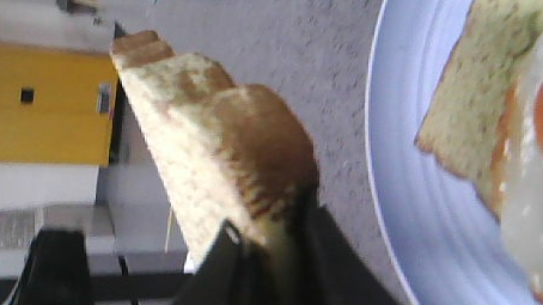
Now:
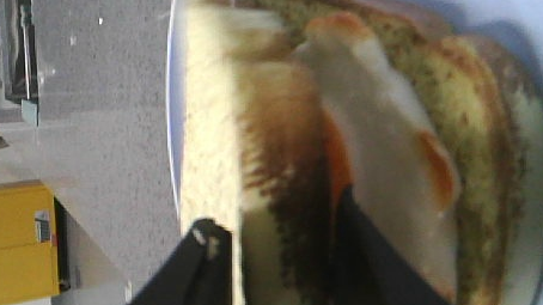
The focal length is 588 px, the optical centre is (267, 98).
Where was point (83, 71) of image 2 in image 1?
out of view
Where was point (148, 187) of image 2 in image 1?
[298, 86]
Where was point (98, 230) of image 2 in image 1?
hidden
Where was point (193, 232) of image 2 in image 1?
on the gripper
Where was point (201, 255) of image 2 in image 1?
on the gripper
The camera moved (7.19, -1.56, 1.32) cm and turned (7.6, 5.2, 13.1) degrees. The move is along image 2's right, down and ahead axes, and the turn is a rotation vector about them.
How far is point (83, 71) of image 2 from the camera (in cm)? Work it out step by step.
Same point in image 1: out of view, so can't triangulate
Estimated depth ≈ 58.9 cm
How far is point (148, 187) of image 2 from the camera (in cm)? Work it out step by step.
Same point in image 1: (298, 86)
Lens distortion: small
Corrected for the turn = (298, 86) rotated by (-7.6, -5.2, -13.1) degrees = (250, 163)
Shift in x = 250 - 148 = 102 px
Pixels from centre = 250 - 267 = -17 px
Depth = (focal length × move right - pixels from centre × move ahead) / shift = (588 × 7.19 - (-17) × 1.32) / 102 = (4227.72 - (-22.44)) / 102 = 4250.16 / 102 = 41.7 cm
